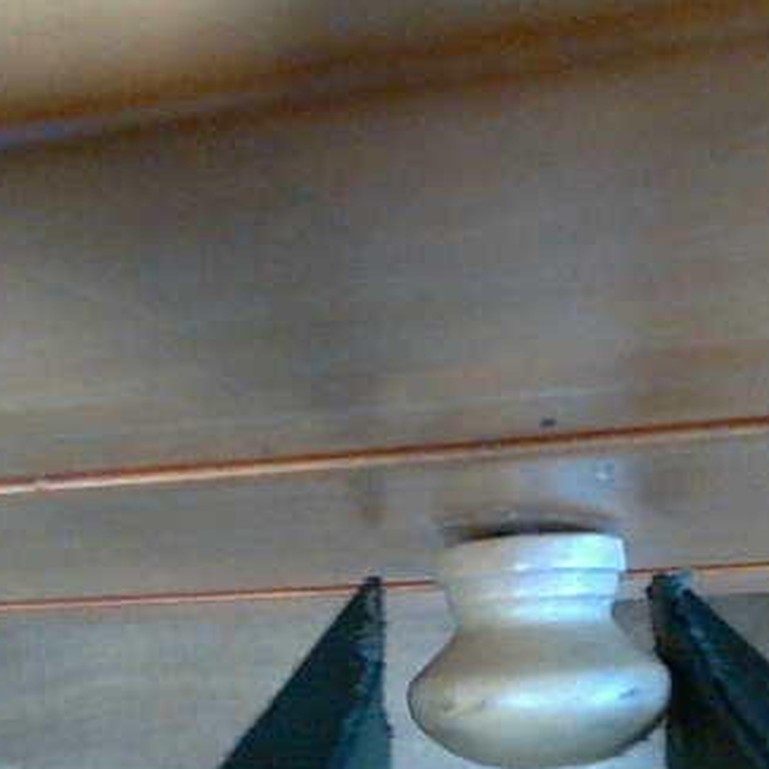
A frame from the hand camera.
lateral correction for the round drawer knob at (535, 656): 0.2 cm to the right
